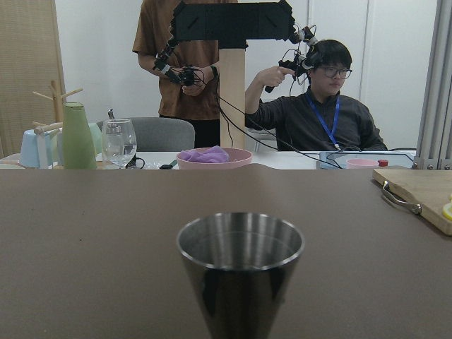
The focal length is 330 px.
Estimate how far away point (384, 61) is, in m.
2.39
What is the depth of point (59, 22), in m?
2.35
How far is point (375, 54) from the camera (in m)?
2.38
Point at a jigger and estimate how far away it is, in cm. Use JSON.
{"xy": [241, 257], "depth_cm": 14.5}
